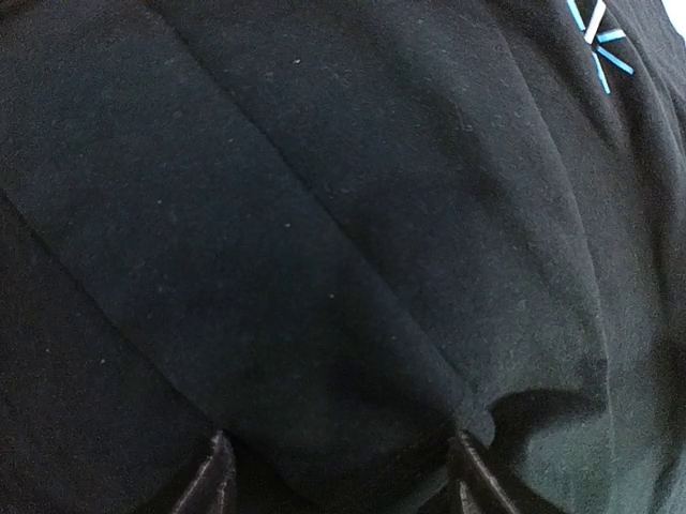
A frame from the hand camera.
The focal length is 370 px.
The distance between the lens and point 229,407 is 9 cm.
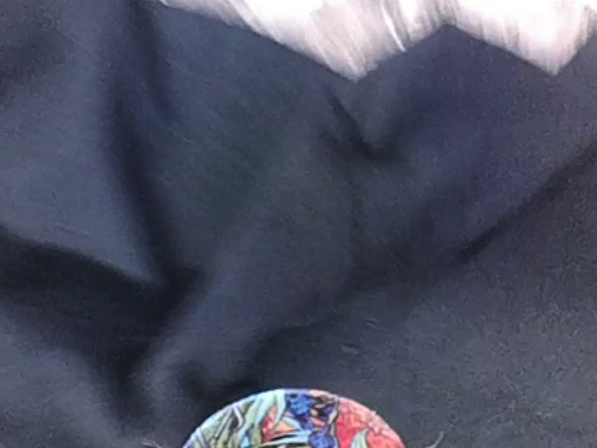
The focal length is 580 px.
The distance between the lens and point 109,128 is 18 cm.
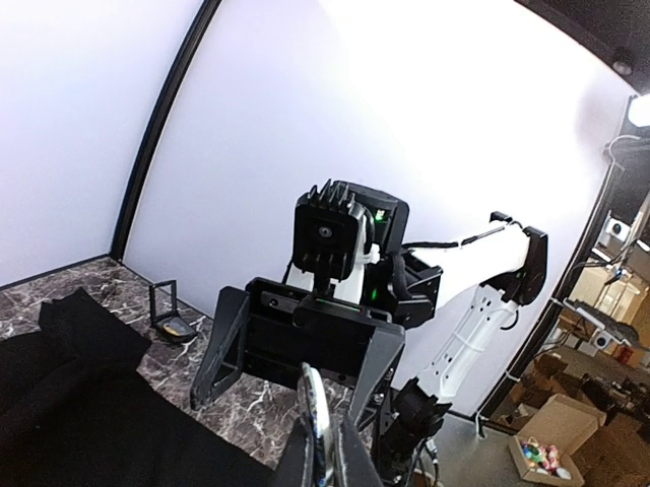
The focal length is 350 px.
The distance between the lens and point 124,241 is 82 cm.
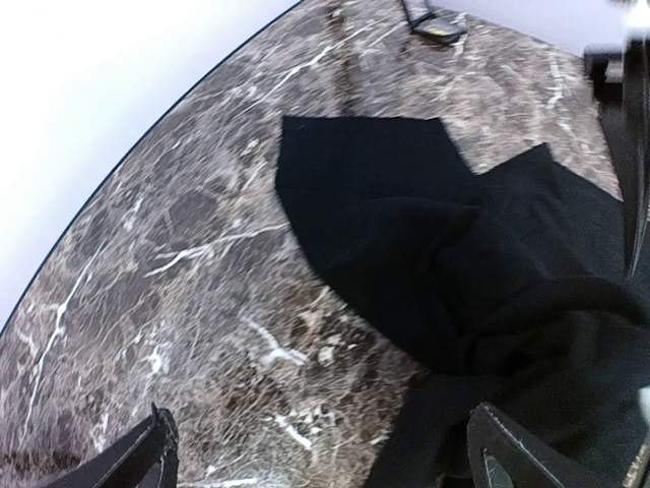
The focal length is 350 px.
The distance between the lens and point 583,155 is 33 cm.
